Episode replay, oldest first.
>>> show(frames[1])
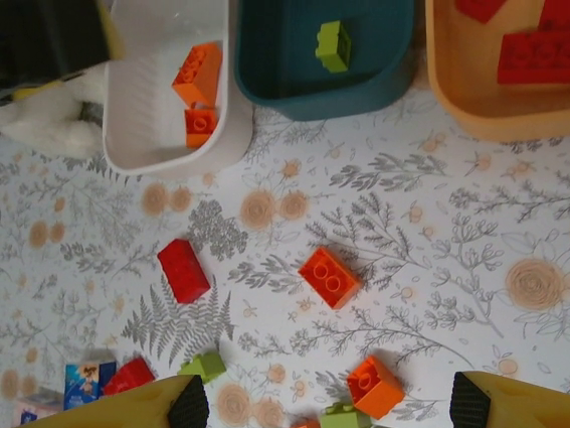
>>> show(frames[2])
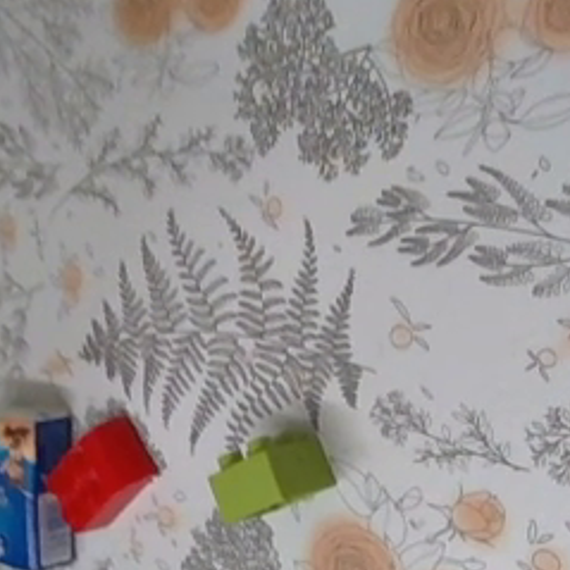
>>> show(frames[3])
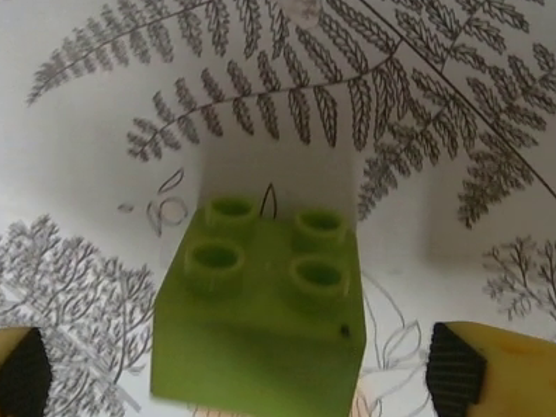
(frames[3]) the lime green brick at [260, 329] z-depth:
7.8 cm.
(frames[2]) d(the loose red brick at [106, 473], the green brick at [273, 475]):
10.9 cm.
